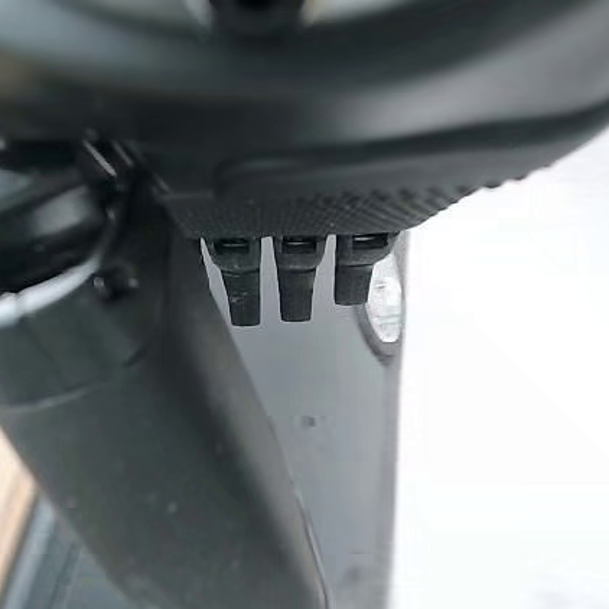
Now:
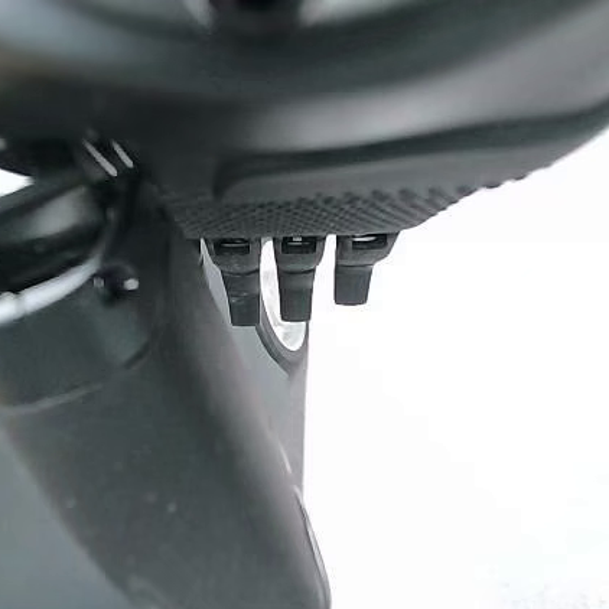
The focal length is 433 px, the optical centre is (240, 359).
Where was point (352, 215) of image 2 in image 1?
on the gripper
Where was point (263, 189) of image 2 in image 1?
on the gripper
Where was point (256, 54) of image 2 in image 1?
on the gripper
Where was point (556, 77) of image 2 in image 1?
on the gripper
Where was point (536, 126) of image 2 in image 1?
on the gripper
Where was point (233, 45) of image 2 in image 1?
on the gripper
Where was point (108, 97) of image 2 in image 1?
on the gripper
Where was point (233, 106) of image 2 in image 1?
on the gripper
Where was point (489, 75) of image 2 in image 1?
on the gripper
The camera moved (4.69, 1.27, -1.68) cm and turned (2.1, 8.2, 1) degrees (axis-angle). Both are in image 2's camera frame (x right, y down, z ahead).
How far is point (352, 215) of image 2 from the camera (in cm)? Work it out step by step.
Match in image 1: it moves with the camera, so can't triangulate
Depth: about 7.3 cm
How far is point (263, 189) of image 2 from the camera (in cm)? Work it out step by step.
Match in image 1: it moves with the camera, so can't triangulate
Depth: about 5.9 cm
